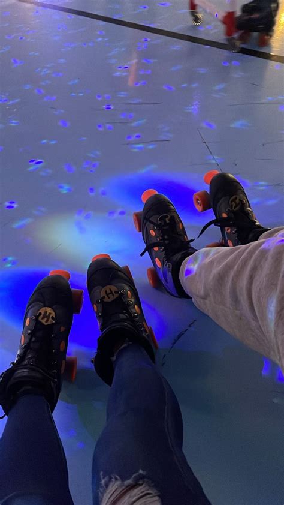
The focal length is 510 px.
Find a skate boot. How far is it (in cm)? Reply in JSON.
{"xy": [116, 313], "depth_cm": 104.8}
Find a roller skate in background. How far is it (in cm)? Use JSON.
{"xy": [163, 241], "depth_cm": 114.7}
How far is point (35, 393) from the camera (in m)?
0.918
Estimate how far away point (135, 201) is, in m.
1.370
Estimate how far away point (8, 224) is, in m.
1.329
